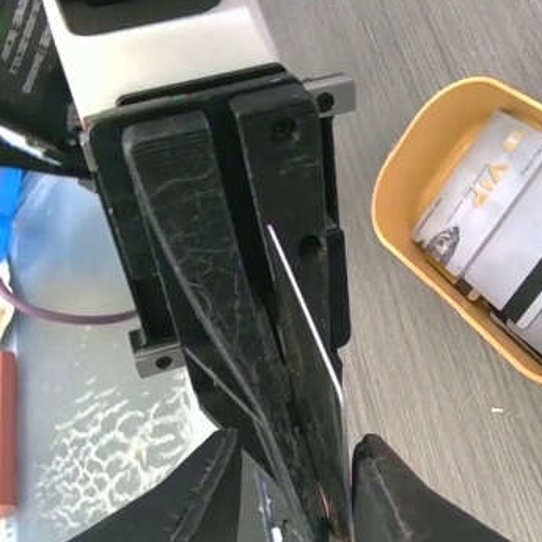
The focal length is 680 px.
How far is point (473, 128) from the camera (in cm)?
38.6
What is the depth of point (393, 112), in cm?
45.8
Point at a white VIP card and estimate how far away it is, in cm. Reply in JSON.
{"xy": [511, 148], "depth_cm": 36.4}
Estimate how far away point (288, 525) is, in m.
0.452
